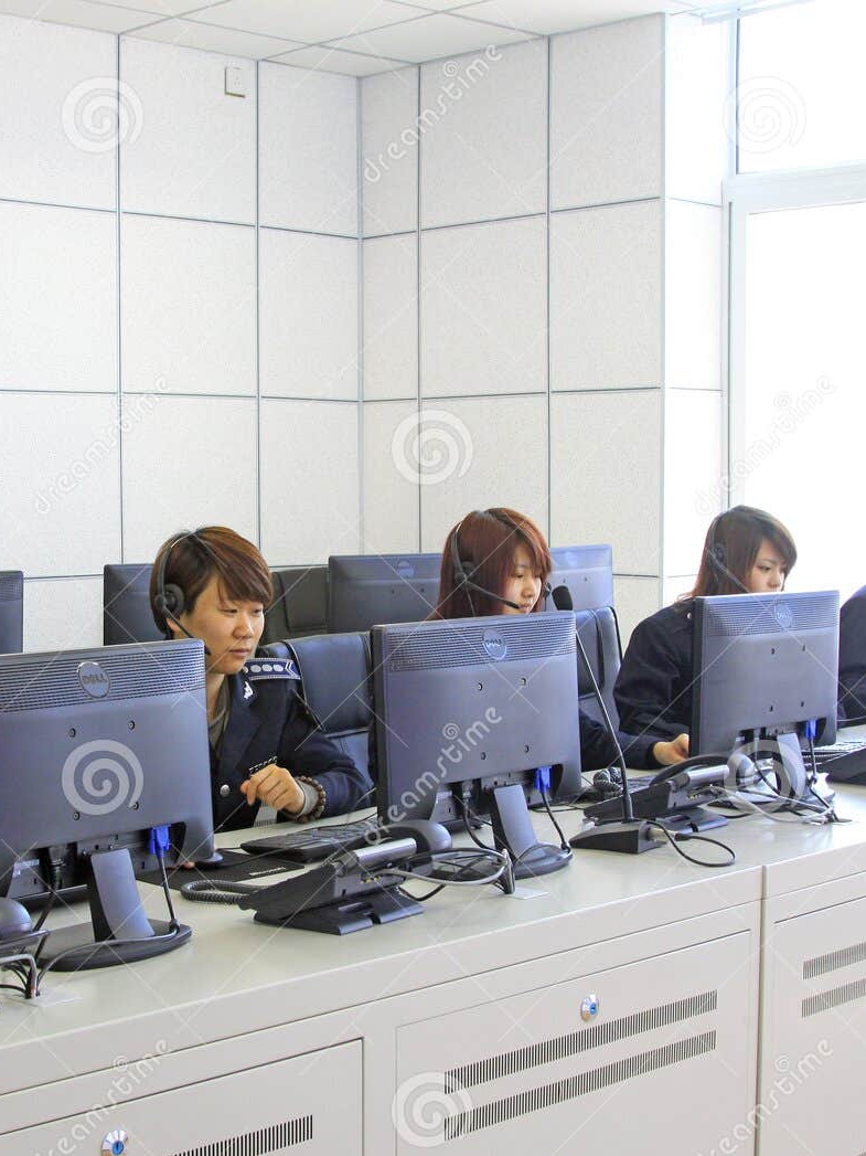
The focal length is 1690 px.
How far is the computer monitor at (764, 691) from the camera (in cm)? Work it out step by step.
Endpoints: (768, 594), (761, 807)
Physical size: about 40.7 cm
Apparent size = sqrt((768 - 761)^2 + (807 - 594)^2) = 213 px
Depth = focal length * physical size / apparent size = 1690 * 40.7 / 213 = 322.9 cm
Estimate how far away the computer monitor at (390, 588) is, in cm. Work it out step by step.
Endpoints: (326, 591), (438, 591)
Physical size: about 30.8 cm
Apparent size = 438 - 326 = 112 px
Depth = focal length * physical size / apparent size = 1690 * 30.8 / 112 = 464.8 cm
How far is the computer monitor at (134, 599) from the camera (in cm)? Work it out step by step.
Endpoints: (133, 563), (133, 643)
Physical size: about 22.4 cm
Apparent size = 643 - 563 = 80 px
Depth = focal length * physical size / apparent size = 1690 * 22.4 / 80 = 473.2 cm
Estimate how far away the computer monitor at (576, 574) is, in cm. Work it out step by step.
Endpoints: (550, 578), (614, 578)
Physical size: about 19.0 cm
Apparent size = 614 - 550 = 64 px
Depth = focal length * physical size / apparent size = 1690 * 19.0 / 64 = 501.7 cm
